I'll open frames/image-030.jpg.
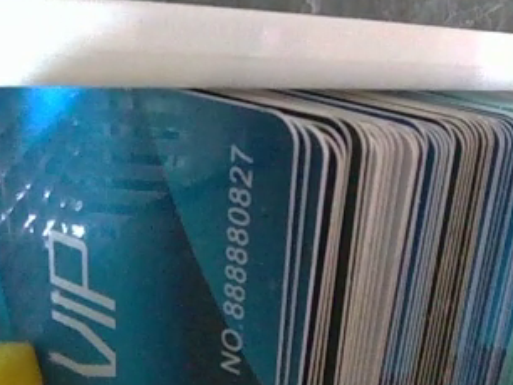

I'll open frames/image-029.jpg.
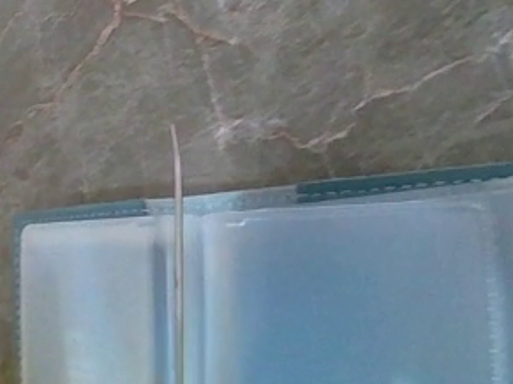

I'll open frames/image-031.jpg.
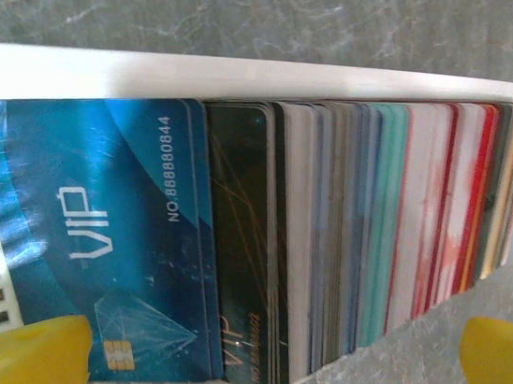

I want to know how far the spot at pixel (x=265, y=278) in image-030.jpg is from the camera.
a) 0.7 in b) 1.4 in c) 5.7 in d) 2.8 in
d
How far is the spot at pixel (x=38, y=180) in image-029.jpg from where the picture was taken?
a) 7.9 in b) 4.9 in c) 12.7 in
a
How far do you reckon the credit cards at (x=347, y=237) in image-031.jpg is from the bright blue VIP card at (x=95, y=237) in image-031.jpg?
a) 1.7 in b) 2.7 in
b
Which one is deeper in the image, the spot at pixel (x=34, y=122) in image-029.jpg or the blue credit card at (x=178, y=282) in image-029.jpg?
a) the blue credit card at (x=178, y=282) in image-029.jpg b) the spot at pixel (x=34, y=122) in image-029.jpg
b
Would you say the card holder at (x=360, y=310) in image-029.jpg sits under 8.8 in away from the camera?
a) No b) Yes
b
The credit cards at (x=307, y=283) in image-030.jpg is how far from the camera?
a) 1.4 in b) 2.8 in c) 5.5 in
b
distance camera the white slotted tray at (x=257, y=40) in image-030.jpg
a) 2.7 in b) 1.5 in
a
